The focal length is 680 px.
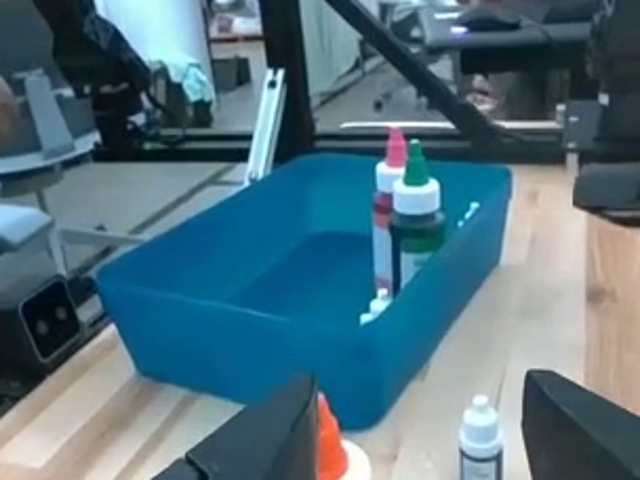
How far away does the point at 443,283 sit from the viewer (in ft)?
1.309

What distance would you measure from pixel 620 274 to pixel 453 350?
0.153 meters

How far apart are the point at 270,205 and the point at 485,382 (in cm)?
24.5

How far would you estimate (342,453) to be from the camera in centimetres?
18.8

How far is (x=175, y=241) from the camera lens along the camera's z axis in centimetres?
46.7

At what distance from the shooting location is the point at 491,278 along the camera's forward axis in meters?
0.492

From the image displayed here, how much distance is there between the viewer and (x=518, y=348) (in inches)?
15.96

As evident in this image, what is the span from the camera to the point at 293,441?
0.267 ft

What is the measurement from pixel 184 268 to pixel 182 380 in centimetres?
9.7

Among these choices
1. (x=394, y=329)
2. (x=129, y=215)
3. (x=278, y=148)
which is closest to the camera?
(x=394, y=329)

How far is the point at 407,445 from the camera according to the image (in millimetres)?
338

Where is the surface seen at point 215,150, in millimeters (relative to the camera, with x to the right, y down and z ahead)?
(-124, -107, 839)

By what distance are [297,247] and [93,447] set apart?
10.31 inches

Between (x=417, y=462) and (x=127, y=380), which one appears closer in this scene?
(x=417, y=462)

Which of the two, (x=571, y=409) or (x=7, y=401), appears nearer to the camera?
(x=571, y=409)

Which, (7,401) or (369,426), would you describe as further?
(7,401)

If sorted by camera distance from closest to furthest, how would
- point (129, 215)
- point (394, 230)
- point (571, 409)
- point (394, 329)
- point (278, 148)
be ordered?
point (571, 409) → point (394, 329) → point (394, 230) → point (129, 215) → point (278, 148)

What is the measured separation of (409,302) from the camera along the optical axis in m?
0.359

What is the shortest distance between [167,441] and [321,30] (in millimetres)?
530

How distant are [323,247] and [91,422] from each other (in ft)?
0.822

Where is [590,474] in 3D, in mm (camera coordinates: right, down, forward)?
(32, 28, 79)

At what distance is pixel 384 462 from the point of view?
32.9 cm

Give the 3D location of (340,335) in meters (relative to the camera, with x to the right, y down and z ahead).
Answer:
(0.010, 0.046, 0.327)
